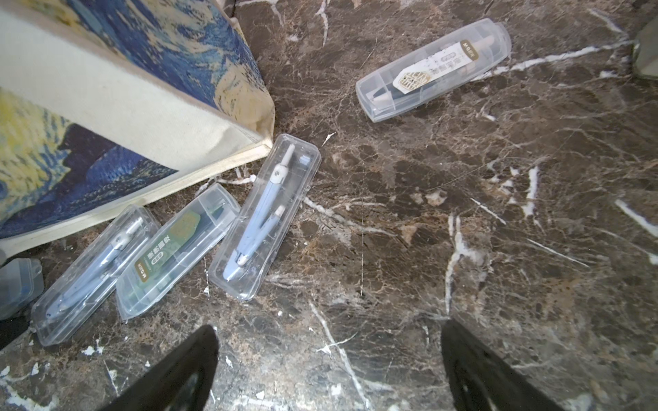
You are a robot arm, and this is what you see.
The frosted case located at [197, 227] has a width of 0.043 m.
